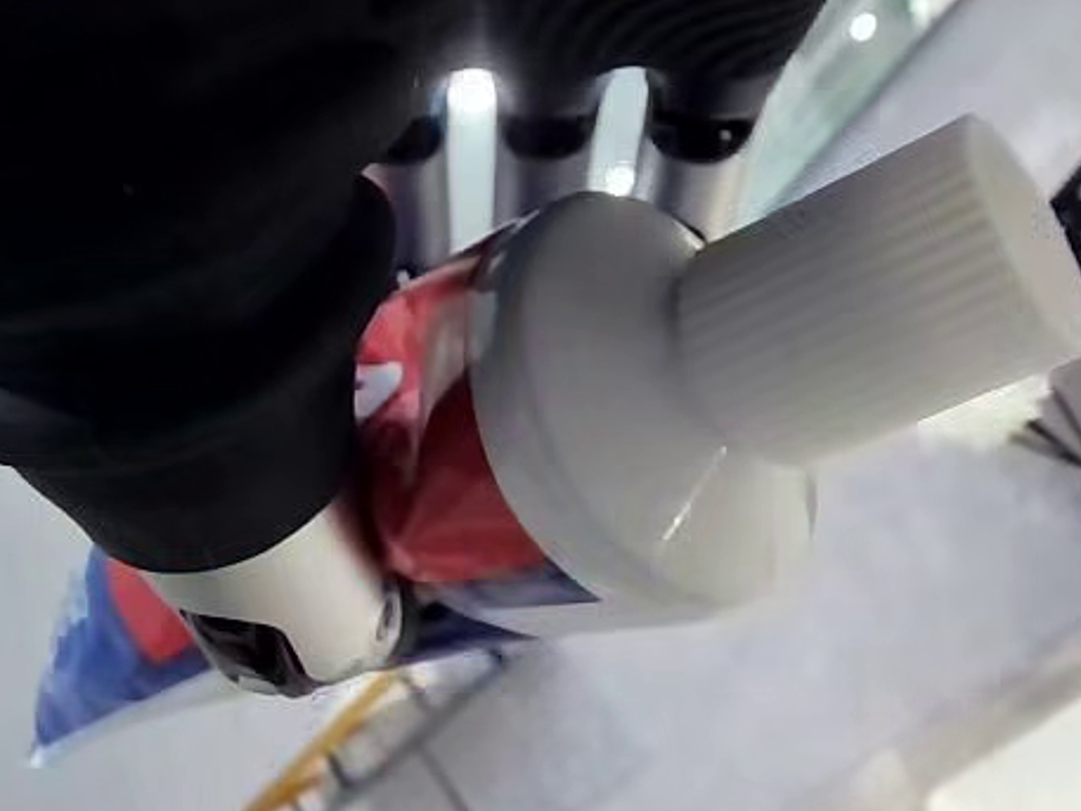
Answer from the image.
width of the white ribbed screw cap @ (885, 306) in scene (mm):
29
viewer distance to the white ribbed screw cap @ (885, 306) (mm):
75
